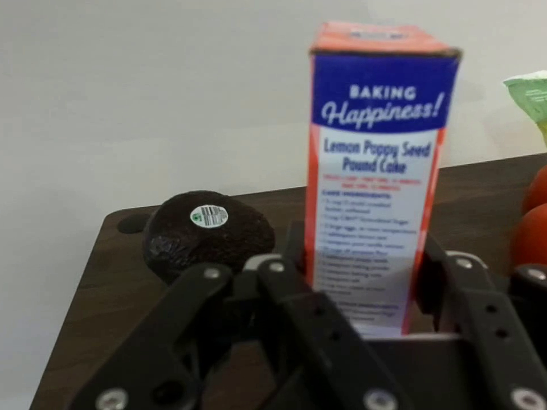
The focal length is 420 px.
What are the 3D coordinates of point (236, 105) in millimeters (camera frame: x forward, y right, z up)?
(497, -44, 119)

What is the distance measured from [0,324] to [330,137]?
24.40 inches

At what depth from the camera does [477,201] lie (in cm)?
37.9

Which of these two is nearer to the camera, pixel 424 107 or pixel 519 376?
pixel 519 376

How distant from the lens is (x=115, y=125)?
0.483m

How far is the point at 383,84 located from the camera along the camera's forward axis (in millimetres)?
105

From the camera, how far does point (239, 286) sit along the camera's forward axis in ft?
0.404

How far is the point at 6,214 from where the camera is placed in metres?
0.505

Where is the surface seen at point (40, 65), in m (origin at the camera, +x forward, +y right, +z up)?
(0.443, -0.245, 0.147)

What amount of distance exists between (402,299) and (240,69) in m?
0.396

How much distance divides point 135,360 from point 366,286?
0.080 meters

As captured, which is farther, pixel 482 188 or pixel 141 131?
pixel 141 131

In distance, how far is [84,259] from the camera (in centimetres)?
54.9

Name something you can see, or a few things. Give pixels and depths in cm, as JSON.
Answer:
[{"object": "sugar carton", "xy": [375, 182], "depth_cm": 12.1}]

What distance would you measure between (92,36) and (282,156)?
0.250m

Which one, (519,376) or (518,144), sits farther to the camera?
(518,144)

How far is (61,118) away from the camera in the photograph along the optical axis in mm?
469

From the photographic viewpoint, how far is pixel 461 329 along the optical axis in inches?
4.10
